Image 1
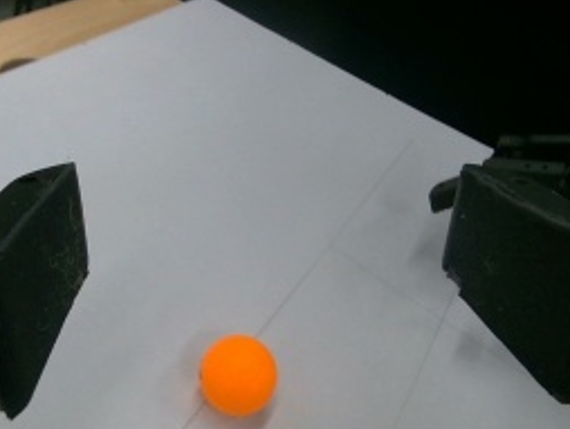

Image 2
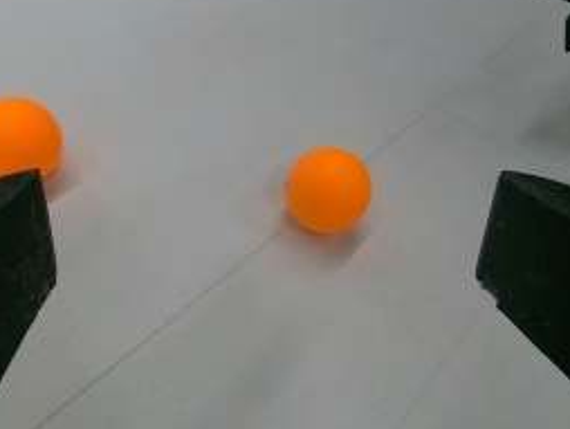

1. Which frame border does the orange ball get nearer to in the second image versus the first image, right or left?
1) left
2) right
2)
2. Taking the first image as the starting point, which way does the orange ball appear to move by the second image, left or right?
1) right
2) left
1)
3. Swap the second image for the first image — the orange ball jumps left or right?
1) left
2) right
1)
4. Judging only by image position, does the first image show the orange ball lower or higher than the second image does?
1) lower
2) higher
1)
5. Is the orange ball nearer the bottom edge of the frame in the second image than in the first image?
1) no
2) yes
1)
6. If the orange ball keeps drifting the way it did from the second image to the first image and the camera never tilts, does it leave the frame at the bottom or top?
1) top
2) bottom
2)
